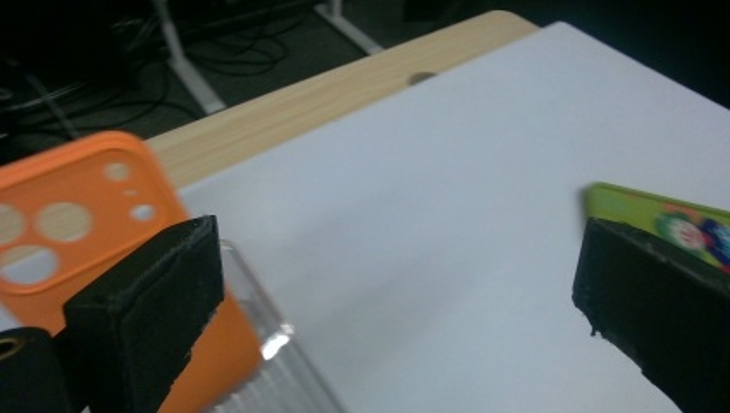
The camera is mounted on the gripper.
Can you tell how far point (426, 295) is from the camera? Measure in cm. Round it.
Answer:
27 cm
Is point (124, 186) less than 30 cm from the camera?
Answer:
Yes
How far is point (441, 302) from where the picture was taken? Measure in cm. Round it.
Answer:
27 cm
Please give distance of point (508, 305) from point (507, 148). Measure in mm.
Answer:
164 mm
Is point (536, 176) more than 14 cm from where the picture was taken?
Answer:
Yes
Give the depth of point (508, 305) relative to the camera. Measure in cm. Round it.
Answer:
27 cm
